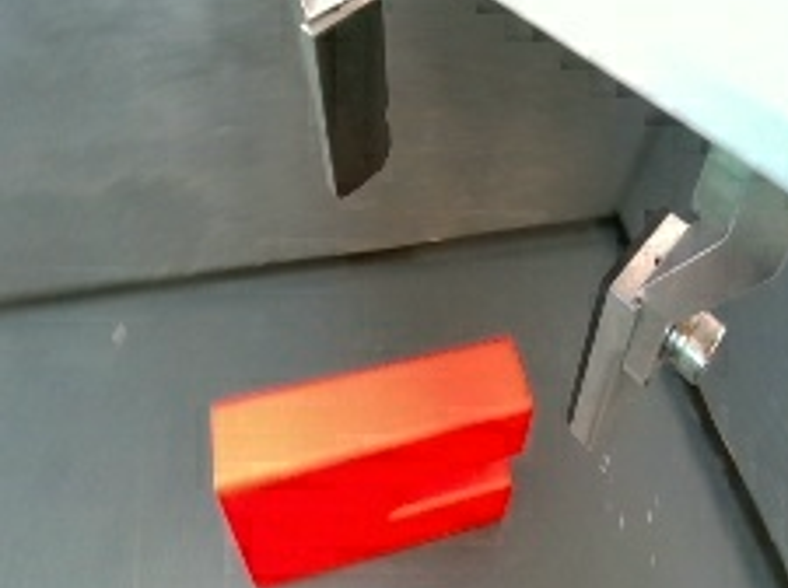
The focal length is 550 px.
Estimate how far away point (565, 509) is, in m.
0.23
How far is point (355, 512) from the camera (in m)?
0.19
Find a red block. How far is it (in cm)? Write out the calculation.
Location: (344, 470)
Edge pixels: (221, 499), (528, 428)
Apparent size = √((528 − 221)² + (499 − 428)²) = 315 px
Physical size ≈ 9.9 cm
Depth = focal length × physical size ÷ apparent size = 550 × 9.9 ÷ 315 = 17.3 cm
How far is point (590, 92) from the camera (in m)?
0.29
